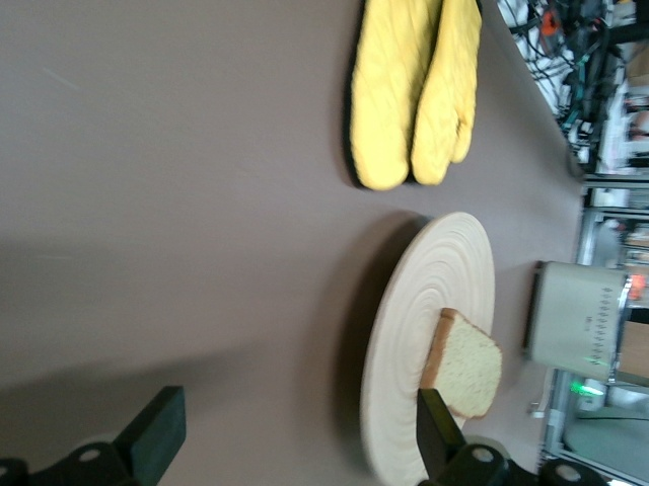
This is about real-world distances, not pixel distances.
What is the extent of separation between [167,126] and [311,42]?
0.126 m

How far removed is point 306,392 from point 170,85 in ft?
0.770

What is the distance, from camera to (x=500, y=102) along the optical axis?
580mm

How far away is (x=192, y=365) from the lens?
0.225 meters

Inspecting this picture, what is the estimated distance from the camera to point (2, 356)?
156 millimetres

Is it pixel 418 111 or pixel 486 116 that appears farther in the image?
pixel 486 116

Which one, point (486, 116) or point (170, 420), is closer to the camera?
point (170, 420)

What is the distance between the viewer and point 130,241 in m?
0.189

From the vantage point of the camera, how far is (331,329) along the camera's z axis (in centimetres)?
32.2

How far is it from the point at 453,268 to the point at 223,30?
33.3 cm

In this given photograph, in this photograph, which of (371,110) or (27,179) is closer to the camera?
(27,179)

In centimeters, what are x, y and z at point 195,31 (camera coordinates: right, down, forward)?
(-6.8, -11.1, 20.1)

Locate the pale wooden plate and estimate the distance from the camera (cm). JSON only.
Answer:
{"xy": [425, 304], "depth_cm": 39.7}

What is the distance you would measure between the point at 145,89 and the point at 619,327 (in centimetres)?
95.1

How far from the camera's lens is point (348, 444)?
365 mm

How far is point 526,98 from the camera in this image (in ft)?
2.257

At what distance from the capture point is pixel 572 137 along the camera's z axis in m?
1.043

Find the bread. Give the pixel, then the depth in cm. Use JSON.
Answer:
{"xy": [473, 368], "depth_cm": 47.1}

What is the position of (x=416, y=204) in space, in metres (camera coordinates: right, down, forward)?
(0.093, -0.046, 0.413)

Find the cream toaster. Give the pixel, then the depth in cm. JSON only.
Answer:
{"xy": [578, 320], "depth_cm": 84.0}
